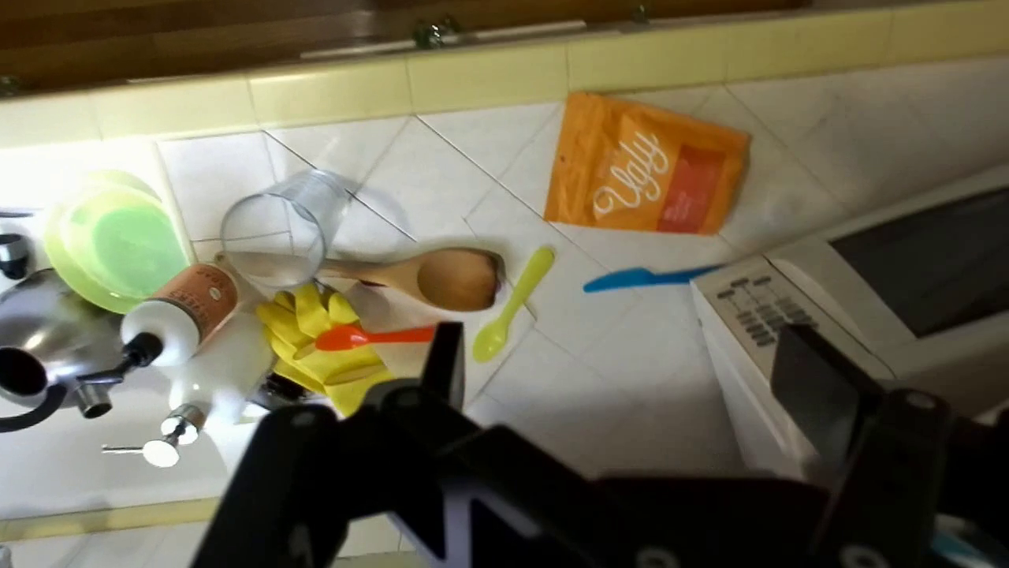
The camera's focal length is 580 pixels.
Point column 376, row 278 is 2.0 cm above the countertop.
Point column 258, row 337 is 4.5 cm above the countertop.
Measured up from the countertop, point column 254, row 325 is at 3.4 cm.
